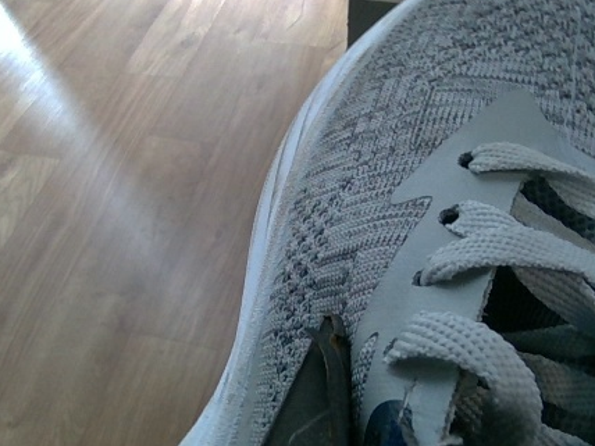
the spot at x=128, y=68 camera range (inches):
37
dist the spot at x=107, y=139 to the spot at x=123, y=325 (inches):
13
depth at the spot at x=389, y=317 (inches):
3
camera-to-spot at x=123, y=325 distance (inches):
26
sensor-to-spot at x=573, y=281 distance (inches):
4
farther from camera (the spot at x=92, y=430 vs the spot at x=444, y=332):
spot at x=92, y=430
